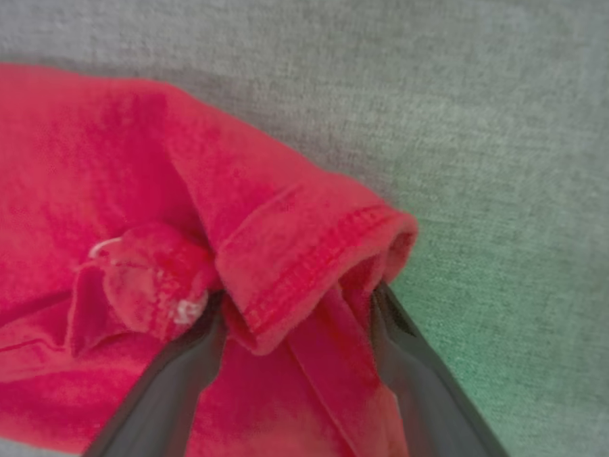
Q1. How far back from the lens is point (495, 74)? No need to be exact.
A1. Approximately 9 cm.

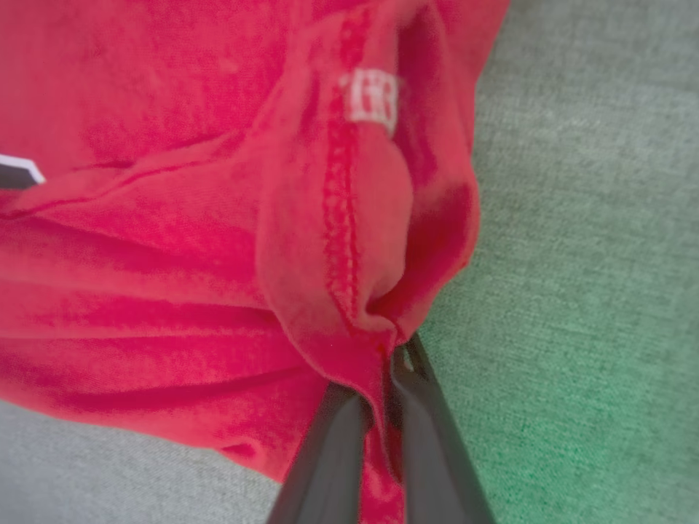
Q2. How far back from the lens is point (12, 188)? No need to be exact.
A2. Approximately 12 cm.

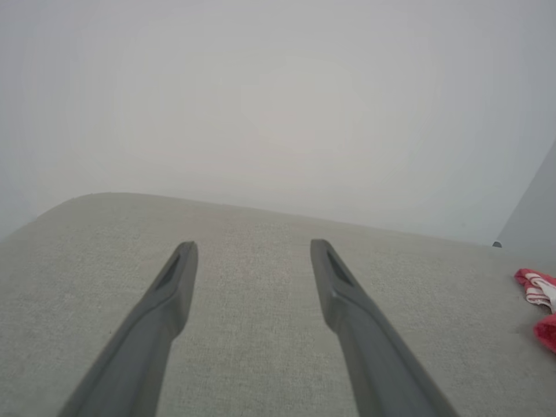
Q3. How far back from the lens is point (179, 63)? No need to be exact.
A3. Approximately 55 cm.

